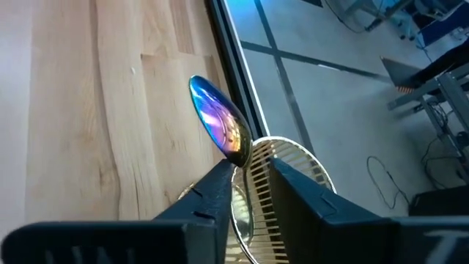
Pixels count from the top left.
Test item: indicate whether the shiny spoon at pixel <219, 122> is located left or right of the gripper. left
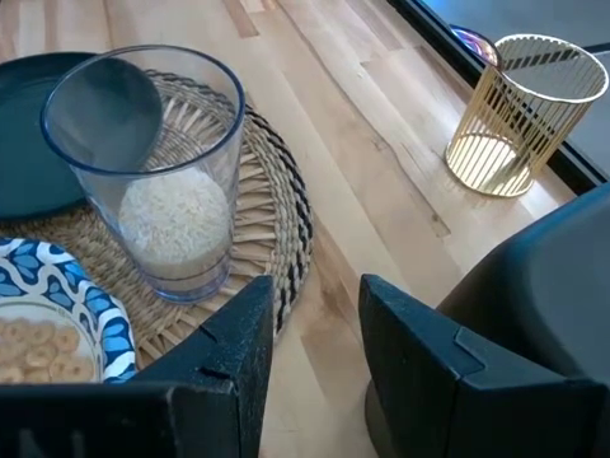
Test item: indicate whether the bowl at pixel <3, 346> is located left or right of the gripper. left
